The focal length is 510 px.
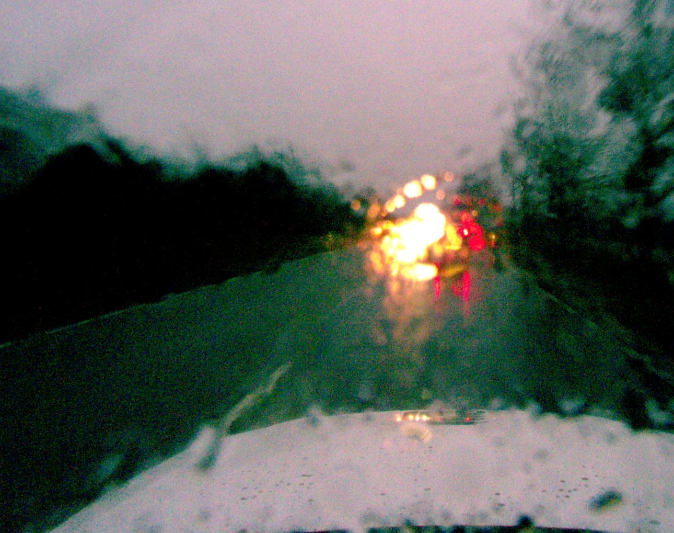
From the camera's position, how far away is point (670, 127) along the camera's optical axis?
1097 centimetres

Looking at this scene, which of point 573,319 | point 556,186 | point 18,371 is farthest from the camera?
point 556,186

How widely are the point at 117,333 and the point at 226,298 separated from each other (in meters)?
3.17

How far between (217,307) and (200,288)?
2.91m

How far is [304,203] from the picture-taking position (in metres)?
38.5

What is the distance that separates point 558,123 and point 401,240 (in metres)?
25.7

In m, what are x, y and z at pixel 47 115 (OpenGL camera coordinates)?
(-7.77, 4.18, -15.49)

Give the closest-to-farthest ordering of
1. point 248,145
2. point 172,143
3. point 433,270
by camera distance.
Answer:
point 433,270 < point 172,143 < point 248,145

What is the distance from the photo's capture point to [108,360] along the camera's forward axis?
655cm

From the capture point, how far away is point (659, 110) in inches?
471

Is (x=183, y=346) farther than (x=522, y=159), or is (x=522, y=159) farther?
(x=522, y=159)

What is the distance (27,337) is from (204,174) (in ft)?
54.5

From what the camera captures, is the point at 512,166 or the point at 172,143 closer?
the point at 172,143

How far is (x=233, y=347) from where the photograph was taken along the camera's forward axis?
22.9 ft

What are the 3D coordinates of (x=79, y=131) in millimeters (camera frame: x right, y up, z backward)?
(-7375, 4007, -16424)

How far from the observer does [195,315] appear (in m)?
9.25

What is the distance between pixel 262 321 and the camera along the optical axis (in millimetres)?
8313

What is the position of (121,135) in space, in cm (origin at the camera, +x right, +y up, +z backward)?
(-683, 431, -1795)

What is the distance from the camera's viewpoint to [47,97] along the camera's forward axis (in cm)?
1558

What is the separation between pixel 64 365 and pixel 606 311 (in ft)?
24.5

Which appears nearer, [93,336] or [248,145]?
[93,336]

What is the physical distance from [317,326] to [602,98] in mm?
11351

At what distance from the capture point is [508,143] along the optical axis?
36.3m
